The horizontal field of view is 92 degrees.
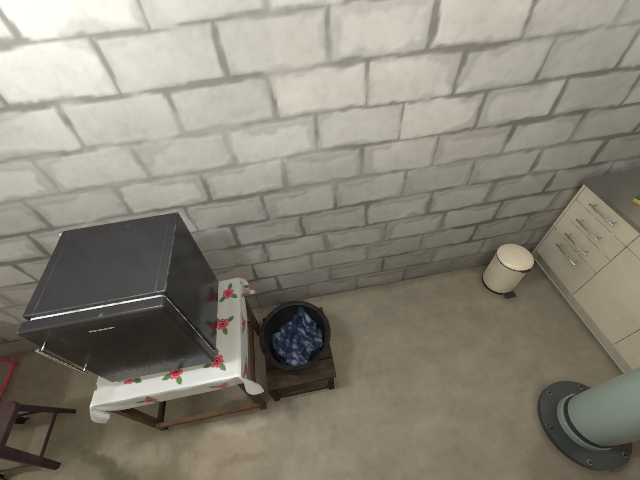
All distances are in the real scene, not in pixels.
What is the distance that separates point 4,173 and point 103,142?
465mm

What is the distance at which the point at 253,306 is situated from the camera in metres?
2.556

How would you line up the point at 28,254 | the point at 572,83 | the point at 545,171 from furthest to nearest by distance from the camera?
the point at 545,171 → the point at 28,254 → the point at 572,83

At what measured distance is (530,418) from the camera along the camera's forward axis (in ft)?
6.471

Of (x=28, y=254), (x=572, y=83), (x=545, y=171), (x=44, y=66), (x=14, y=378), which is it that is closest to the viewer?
(x=44, y=66)

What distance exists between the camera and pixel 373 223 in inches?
80.07

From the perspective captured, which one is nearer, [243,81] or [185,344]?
[243,81]

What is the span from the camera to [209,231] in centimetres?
182.7

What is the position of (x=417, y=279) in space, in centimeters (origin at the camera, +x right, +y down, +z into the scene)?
(83.7, 33.9, 267.1)

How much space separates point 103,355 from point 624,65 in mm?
2690

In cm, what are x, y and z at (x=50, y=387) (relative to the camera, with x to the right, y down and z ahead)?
(-197.2, 107.9, 227.6)

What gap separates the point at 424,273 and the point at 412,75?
5.611 feet

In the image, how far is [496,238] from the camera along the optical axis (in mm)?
2426

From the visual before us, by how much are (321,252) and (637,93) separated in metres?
1.934

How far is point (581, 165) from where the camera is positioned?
1968 mm

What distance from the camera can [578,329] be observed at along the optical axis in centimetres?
231.4

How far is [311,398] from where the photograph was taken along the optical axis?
2.123 metres

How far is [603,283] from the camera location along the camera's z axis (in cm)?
206.8

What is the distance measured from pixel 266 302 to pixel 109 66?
1850mm

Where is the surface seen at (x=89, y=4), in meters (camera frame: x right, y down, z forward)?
(-0.731, -0.747, 0.986)

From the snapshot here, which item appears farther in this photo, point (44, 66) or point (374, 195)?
point (374, 195)

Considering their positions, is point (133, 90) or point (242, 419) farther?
point (242, 419)

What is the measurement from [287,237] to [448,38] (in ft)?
4.272
